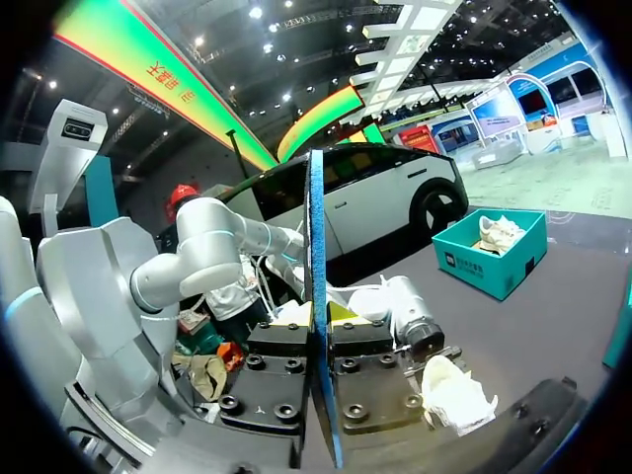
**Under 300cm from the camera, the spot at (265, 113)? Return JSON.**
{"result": false}

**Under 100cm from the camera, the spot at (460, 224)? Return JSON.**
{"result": true}

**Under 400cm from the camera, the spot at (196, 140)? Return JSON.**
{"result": false}

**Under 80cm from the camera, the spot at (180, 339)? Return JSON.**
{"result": false}

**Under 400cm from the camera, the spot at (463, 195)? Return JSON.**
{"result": true}

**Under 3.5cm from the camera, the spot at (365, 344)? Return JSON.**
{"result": false}

